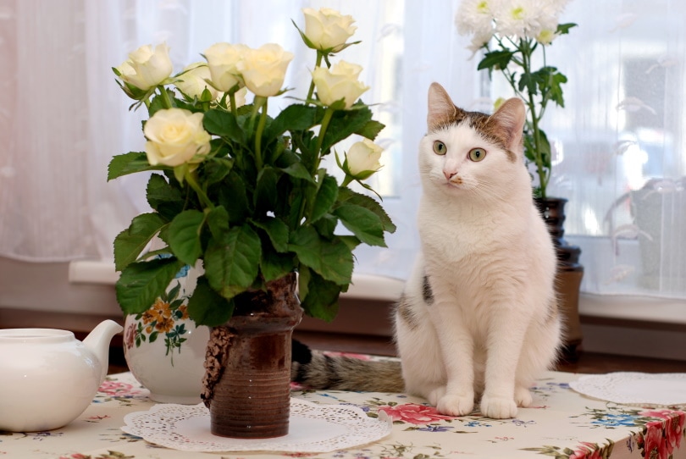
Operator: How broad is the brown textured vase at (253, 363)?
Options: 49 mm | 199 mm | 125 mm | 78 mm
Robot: 78 mm
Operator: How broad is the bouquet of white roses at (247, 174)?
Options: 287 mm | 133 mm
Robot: 287 mm
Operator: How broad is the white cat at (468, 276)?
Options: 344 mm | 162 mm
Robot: 162 mm
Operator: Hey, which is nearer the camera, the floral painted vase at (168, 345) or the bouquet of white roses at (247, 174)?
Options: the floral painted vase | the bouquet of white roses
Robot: the bouquet of white roses
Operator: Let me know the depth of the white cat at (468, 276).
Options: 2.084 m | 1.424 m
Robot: 1.424 m
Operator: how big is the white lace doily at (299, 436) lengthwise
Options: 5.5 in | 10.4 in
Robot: 10.4 in
